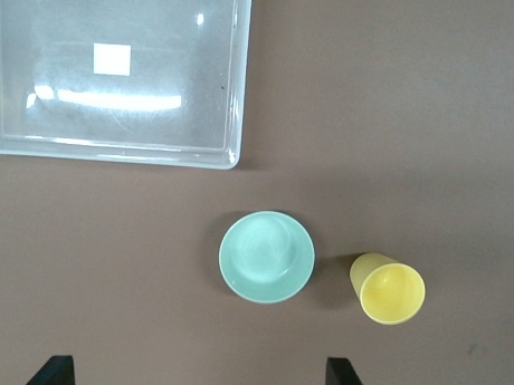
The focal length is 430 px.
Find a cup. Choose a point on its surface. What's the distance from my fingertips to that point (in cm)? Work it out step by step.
Where the fingertips would meet: at (199, 383), depth ≈ 16.4 cm
Cup: at (388, 287), depth ≈ 54.6 cm
Ahead = object depth − fingertip depth = 54.6 − 16.4 = 38.2 cm
Right of the fingertips ≈ 21.4 cm
Down from the fingertips ≈ 2.3 cm
Straight-line distance = √(ahead² + right² + down²) = √(38.2² + 21.4² + 2.3²) = 43.8 cm
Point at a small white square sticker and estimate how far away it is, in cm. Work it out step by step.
Position in the image: (113, 58)
Edge pixels: (94, 59), (130, 59)
Apparent size = 130 − 94 = 36 px
True size ≈ 4.5 cm
Depth = focal length × true size / apparent size = 430 × 4.5 / 36 = 53.8 cm
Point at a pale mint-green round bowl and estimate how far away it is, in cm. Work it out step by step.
Position in the image: (266, 253)
Edge pixels: (219, 257), (314, 257)
Apparent size = 314 − 219 = 95 px
True size ≈ 12.3 cm
Depth = focal length × true size / apparent size = 430 × 12.3 / 95 = 55.7 cm
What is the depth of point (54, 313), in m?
0.604
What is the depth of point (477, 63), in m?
0.539
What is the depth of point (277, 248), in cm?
58.7
